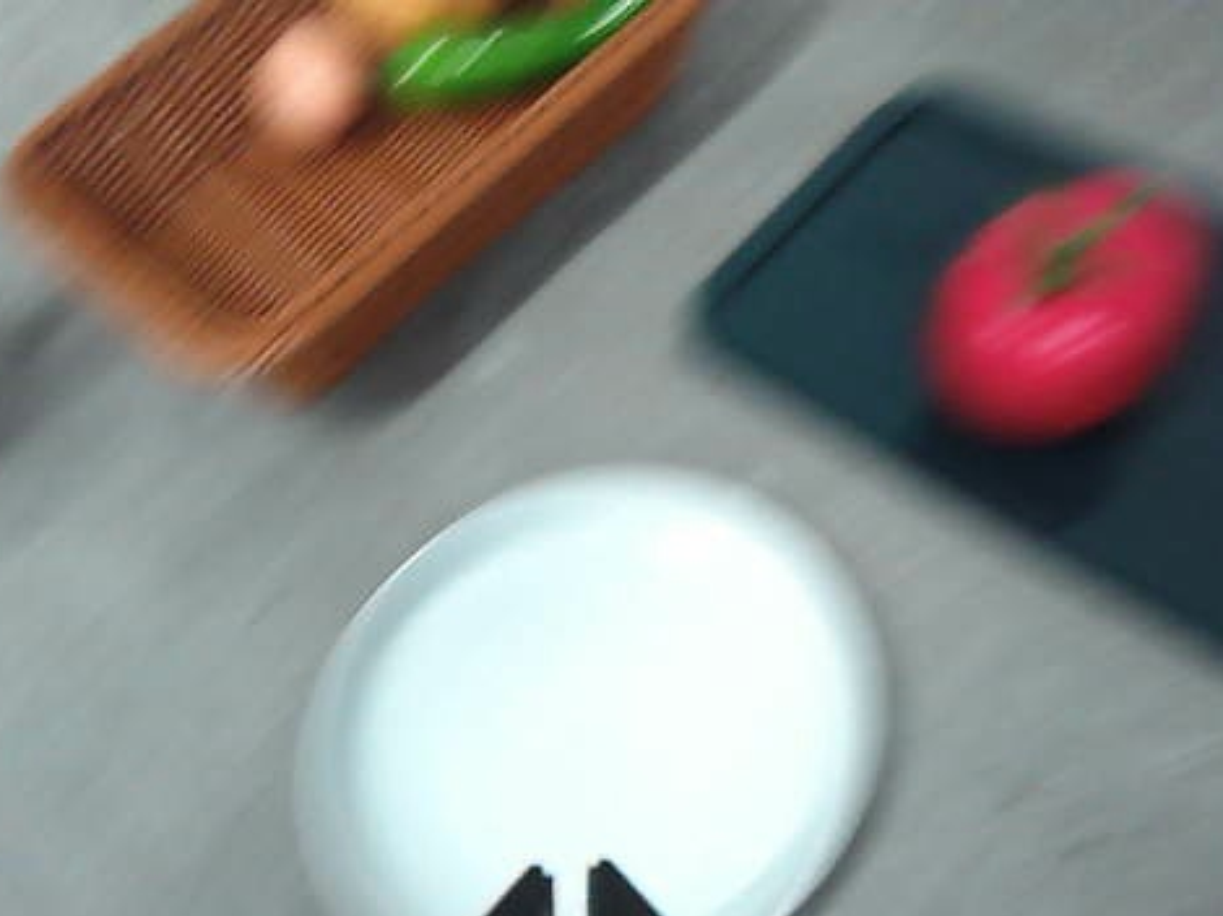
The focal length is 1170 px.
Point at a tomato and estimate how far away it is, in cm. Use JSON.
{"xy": [1068, 305], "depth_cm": 37.7}
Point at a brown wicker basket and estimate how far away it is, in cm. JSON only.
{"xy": [245, 261], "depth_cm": 53.6}
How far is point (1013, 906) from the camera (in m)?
0.357
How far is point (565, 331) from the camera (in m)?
0.495
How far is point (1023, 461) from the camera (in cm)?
42.4
